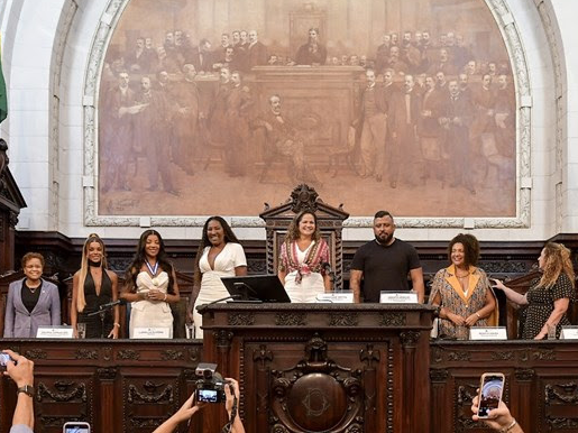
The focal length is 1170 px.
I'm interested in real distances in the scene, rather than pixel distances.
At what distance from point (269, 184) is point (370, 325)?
8672 mm

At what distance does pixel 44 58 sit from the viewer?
1647 centimetres

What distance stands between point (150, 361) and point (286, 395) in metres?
1.48

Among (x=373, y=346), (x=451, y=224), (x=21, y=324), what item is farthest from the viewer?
(x=451, y=224)

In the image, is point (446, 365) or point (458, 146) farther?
point (458, 146)

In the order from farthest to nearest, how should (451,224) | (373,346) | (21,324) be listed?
(451,224)
(21,324)
(373,346)

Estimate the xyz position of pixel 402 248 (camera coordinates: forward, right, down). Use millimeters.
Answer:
(10014, 969, 273)

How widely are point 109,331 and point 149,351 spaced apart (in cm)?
104

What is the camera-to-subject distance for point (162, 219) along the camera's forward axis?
16.6 meters

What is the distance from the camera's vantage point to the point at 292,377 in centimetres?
813

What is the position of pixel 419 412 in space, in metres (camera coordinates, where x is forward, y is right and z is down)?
(8.05, 0.89, 1.35)

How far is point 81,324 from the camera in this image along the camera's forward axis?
9339mm

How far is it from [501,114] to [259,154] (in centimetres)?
357

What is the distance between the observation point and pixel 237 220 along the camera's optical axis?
16.5 metres

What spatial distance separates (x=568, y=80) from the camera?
16.5 meters

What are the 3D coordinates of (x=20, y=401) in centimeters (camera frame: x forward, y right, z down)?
(459, -104, 72)

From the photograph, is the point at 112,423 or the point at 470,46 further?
the point at 470,46

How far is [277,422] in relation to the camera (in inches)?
318

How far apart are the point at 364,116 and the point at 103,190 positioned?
388 cm

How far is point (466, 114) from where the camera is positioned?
16942mm

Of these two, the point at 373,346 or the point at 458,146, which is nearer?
the point at 373,346

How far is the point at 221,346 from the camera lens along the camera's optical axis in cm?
816

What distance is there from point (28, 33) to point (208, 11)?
8.41 ft
